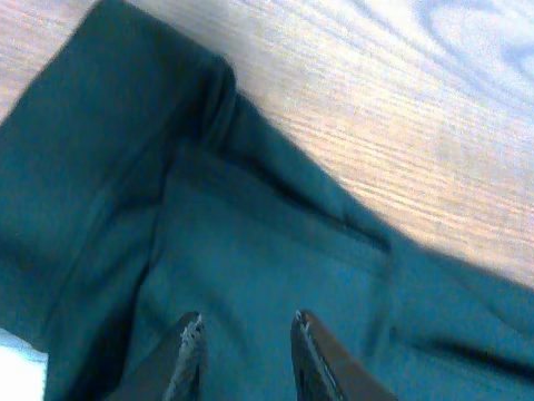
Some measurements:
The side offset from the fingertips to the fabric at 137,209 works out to 0.061 metres to the left.
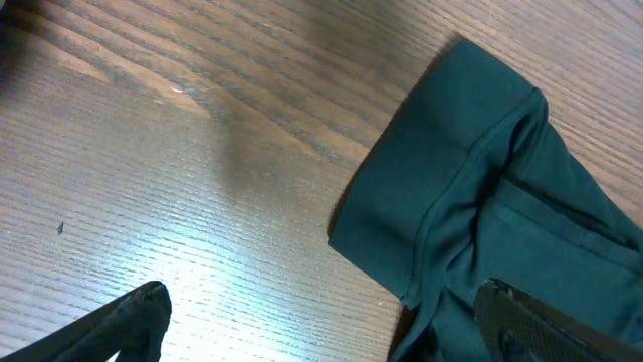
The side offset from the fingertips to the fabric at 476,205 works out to 0.116 metres to the right.
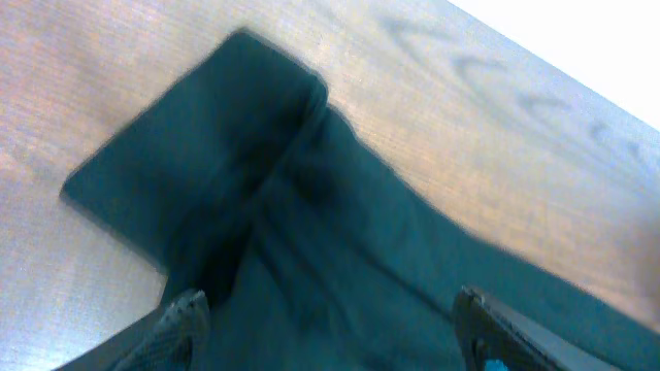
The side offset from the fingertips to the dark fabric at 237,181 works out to 0.064 metres to the left.
